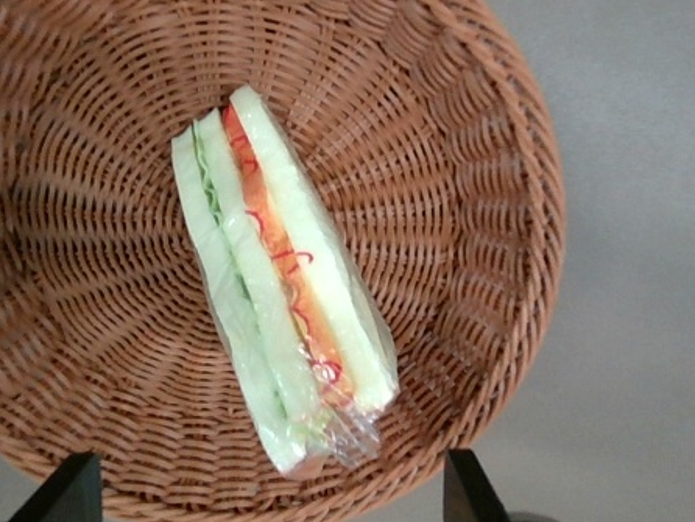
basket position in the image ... (42, 234)
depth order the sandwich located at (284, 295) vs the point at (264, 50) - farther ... point at (264, 50)
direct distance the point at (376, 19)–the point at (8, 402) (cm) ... 24.5
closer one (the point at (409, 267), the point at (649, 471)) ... point at (409, 267)
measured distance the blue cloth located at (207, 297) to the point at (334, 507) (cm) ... Blue cloth not visible.
